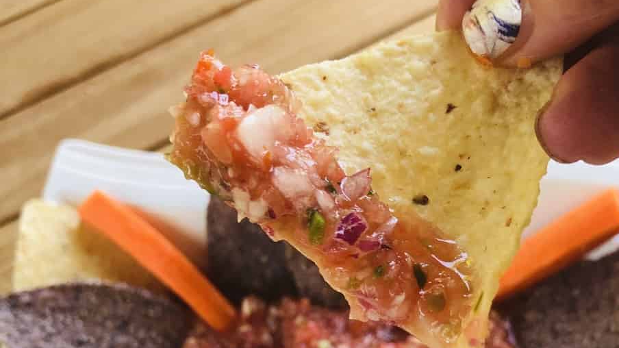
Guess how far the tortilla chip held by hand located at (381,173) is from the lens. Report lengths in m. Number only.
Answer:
0.197
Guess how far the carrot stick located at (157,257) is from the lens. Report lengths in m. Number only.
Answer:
0.257
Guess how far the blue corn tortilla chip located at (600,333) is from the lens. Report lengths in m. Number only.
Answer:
0.244
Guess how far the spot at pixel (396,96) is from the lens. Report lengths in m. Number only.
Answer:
0.200
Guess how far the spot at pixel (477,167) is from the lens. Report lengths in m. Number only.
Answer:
0.197
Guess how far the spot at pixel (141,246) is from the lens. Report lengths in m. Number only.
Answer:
0.257
